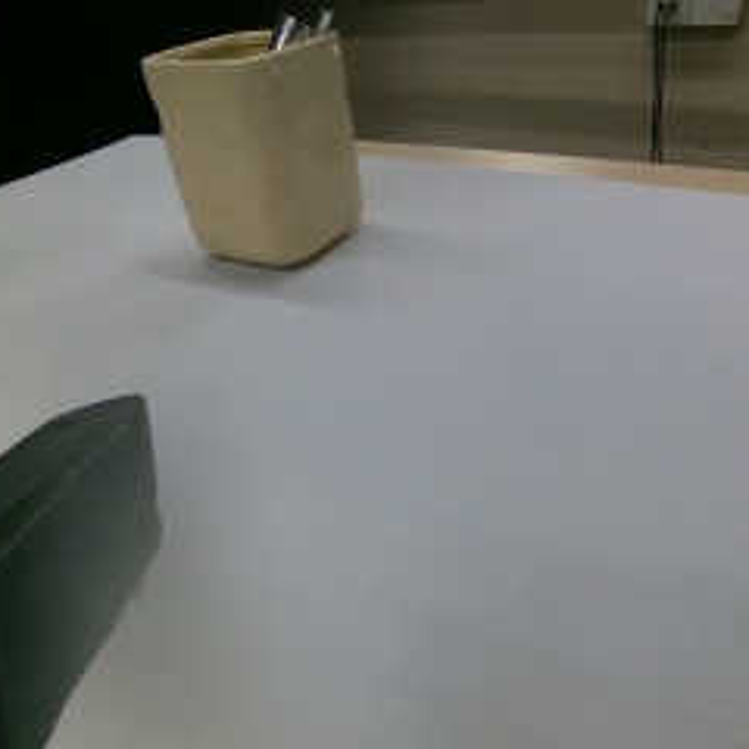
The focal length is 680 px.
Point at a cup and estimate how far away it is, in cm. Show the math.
Position in the image: (257, 148)
Edge pixels: (176, 171), (352, 117)
Size in pixels = sqrt((352 - 176)^2 + (171 - 117)^2) = 184 px
Physical size: about 9.7 cm
Distance from the camera = focal length * physical size / size in pixels = 680 * 9.7 / 184 = 35.8 cm
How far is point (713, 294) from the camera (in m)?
0.303
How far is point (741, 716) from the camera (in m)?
0.151
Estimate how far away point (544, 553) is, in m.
0.195
